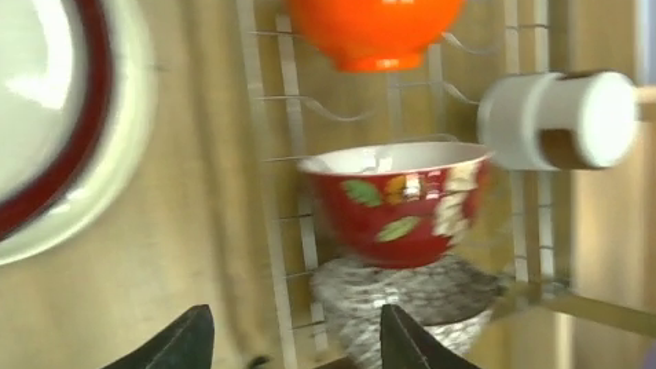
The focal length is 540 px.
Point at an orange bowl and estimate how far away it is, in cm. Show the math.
Position in the image: (373, 6)
Endpoints: (288, 12), (460, 5)
Size in the image = √((460 - 288)² + (12 - 5)²) = 172 px
Real size ≈ 9.6 cm
Depth = focal length × real size / size in the image = 540 × 9.6 / 172 = 30.1 cm
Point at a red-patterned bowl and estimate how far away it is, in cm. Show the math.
Position in the image: (400, 201)
Endpoints: (322, 211), (479, 200)
Size in the image = √((479 - 322)² + (211 - 200)²) = 157 px
Real size ≈ 8.8 cm
Depth = focal length × real size / size in the image = 540 × 8.8 / 157 = 30.3 cm
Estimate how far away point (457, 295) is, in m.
0.36
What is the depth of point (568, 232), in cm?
46.7
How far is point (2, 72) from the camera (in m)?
0.26
